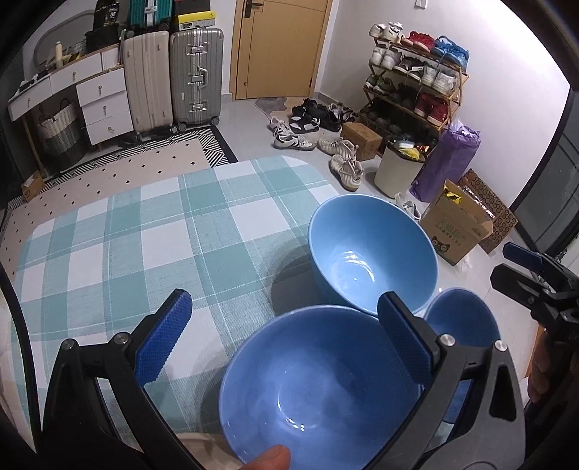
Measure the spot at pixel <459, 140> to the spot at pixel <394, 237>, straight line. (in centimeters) 135.7 centimeters
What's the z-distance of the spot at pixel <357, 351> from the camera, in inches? 8.4 inches
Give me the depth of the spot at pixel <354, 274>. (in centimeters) 32.8 centimeters
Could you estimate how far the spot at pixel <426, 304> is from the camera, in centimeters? 21.6 centimeters
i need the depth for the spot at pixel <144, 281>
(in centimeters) 27.5 centimeters
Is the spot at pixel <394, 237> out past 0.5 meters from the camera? no
